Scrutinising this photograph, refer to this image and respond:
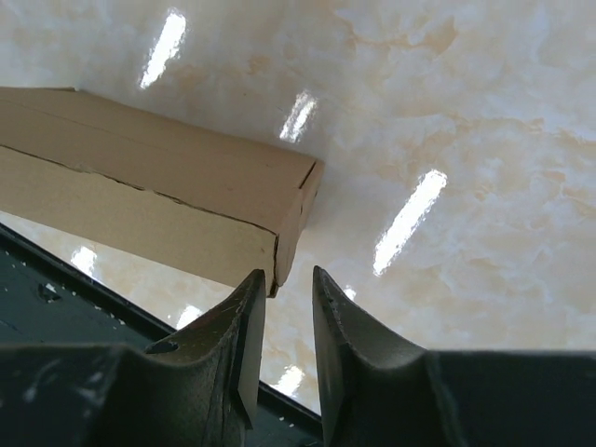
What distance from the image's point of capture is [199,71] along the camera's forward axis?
23.8 cm

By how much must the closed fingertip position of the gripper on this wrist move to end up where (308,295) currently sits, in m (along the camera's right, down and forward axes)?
(0.012, 0.031, 0.123)

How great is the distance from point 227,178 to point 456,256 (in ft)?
0.545

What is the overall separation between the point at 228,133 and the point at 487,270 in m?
0.200

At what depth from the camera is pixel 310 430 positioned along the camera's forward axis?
305 mm

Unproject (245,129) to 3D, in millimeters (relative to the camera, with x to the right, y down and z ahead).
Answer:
(-35, -65, 245)

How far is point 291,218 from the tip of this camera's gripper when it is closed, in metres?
0.030

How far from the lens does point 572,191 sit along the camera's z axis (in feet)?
0.745

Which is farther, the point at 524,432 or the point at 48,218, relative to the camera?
the point at 48,218

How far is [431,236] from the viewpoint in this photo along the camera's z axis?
0.247 meters

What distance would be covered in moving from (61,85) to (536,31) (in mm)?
307

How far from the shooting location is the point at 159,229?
15.7 centimetres

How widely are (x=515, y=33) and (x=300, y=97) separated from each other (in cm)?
13.0

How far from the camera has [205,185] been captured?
162 millimetres

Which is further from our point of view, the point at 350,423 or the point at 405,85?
the point at 405,85

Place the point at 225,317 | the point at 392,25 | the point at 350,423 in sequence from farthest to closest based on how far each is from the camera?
the point at 392,25 > the point at 225,317 > the point at 350,423

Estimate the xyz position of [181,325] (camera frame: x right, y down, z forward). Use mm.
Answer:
(-95, 80, 295)

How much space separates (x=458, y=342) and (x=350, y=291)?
0.289ft

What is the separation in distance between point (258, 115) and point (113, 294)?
0.190 m

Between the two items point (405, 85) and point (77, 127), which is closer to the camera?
point (77, 127)

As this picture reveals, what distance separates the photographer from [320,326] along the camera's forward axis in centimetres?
11.3

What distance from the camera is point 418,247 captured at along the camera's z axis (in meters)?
0.251

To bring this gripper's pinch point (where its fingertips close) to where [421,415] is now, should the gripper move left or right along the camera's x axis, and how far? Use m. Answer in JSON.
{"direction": "right", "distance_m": 0.017}

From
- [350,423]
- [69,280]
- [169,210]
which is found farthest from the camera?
[69,280]

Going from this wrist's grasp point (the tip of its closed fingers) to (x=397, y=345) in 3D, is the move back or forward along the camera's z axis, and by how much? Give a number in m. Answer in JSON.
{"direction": "back", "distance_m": 0.073}

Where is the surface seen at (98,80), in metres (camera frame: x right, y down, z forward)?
(-0.138, -0.101, 0.249)

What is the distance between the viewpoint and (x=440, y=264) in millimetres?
252
